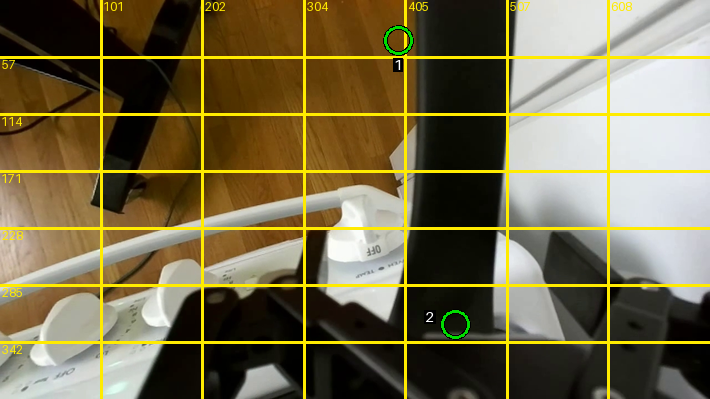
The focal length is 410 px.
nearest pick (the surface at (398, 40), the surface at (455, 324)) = surface at (455, 324)
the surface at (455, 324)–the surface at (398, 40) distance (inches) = 48.0
